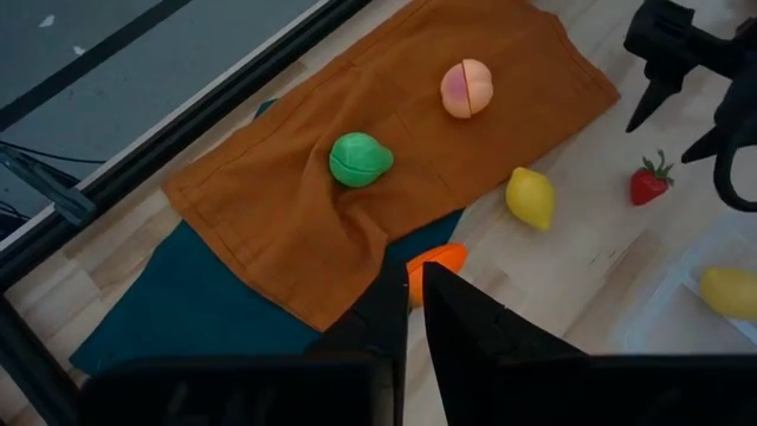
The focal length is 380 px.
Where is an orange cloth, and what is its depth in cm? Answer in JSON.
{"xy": [298, 231], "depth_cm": 34.0}
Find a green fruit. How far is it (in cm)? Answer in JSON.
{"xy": [361, 159], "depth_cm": 34.3}
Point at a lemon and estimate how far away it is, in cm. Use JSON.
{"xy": [529, 193], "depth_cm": 35.2}
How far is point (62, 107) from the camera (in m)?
1.289
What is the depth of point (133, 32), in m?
1.385
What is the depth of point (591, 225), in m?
0.385
